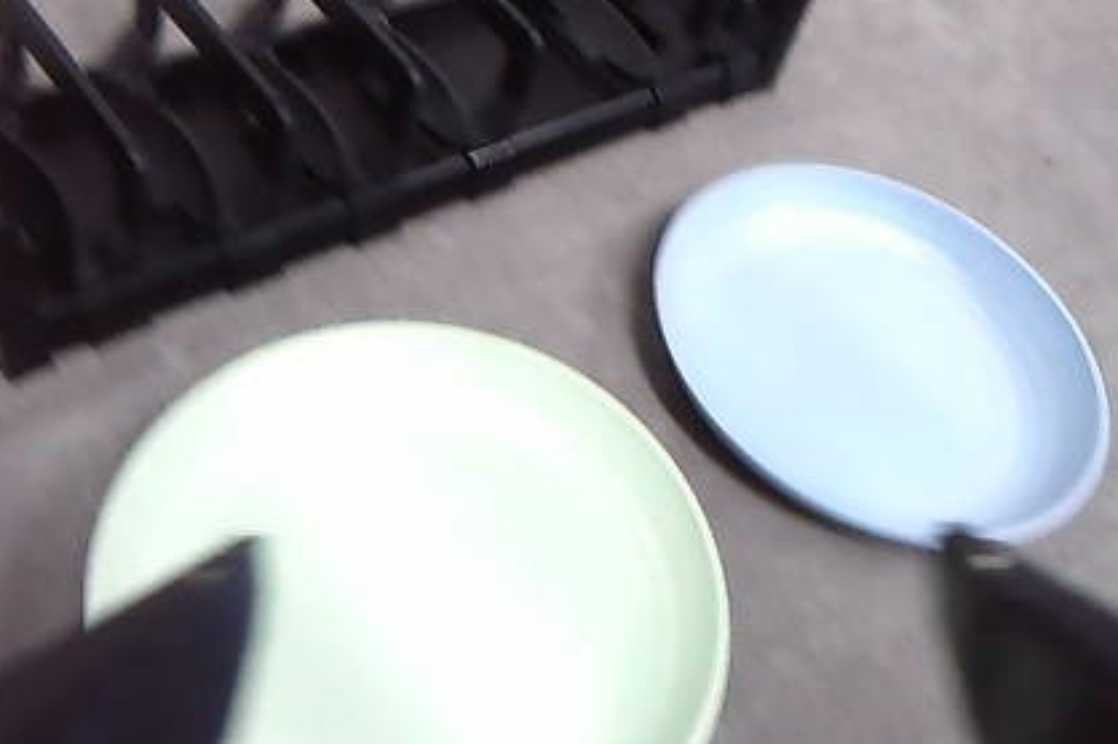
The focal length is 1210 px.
Give me the width of the blue plate located at (857, 335), please.
[A] 8.0 in
[B] 17.5 in
[A]

